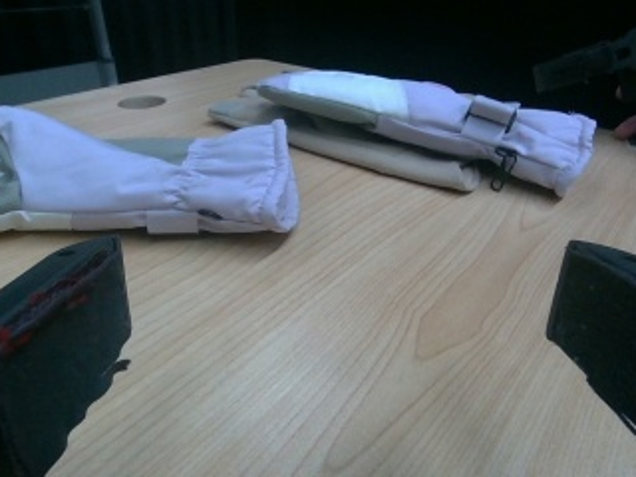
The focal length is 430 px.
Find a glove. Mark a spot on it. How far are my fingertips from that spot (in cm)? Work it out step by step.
Where the fingertips would meet: pixel (335, 267), depth ~ 11.4 cm
Glove: pixel (535, 142), depth ~ 27.7 cm
Ahead = object depth - fingertip depth = 27.7 - 11.4 = 16.3 cm
Right of the fingertips ~ 14.3 cm
Down from the fingertips ~ -7.0 cm
Distance = sqrt(ahead**2 + right**2 + down**2) = sqrt(16.3**2 + 14.3**2 + (-7.0)**2) = 22.8 cm
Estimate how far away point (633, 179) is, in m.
0.31
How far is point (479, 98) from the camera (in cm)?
29.3
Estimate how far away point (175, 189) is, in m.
0.22
